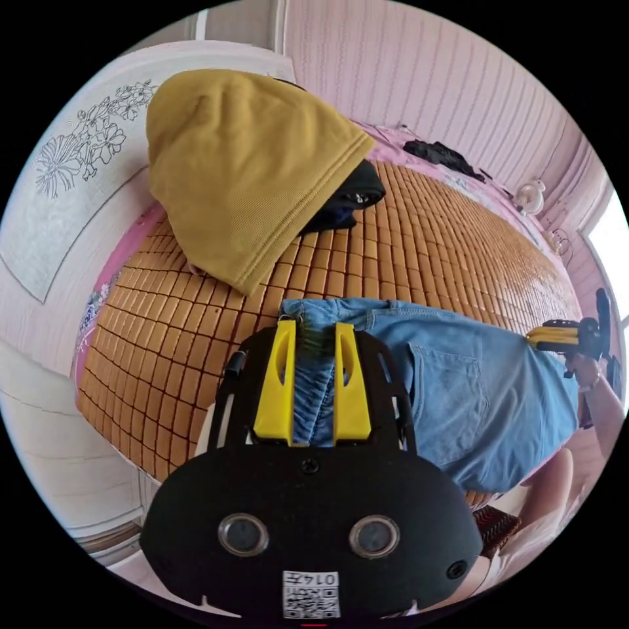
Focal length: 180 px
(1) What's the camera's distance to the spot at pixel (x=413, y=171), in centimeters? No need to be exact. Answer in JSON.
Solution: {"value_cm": 51}
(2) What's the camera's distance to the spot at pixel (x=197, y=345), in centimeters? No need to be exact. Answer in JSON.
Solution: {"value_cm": 22}
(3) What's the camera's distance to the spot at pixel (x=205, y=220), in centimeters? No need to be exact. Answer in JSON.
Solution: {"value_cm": 18}
